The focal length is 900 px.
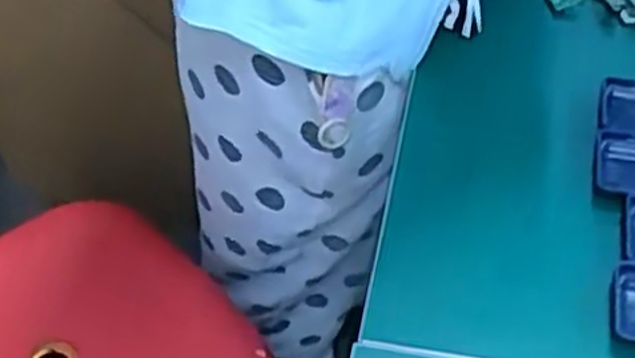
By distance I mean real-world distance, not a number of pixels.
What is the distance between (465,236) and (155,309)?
0.31 meters

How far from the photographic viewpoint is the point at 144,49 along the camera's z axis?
1.13m

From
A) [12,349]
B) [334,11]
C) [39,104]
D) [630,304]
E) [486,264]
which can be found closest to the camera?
[630,304]

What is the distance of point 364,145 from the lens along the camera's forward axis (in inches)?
25.32

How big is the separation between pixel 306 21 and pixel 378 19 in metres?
0.04

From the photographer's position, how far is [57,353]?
75.6cm

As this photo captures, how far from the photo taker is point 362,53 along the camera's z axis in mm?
566

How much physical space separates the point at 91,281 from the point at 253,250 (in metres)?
0.14

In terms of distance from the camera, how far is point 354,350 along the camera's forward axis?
44.3cm

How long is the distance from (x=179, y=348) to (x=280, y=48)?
32.9cm

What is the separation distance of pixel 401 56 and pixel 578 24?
0.13 metres

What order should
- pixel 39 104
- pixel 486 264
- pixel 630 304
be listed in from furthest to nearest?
1. pixel 39 104
2. pixel 486 264
3. pixel 630 304

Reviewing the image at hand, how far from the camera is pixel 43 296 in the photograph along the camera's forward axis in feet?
2.57

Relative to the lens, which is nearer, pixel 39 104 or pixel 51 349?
pixel 51 349

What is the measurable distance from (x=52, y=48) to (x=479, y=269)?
2.579 feet

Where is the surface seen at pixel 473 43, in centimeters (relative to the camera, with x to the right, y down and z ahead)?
(10.5, -9.2, 60.0)

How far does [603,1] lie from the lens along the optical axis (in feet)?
1.98

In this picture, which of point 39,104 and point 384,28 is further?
point 39,104

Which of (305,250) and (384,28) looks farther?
(305,250)

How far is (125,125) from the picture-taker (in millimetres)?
1273

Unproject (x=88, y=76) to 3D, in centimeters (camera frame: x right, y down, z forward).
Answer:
(-30.3, -13.6, 121.7)

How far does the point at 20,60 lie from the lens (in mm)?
1243

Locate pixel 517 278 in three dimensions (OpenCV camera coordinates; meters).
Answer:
(0.134, 0.067, 0.596)
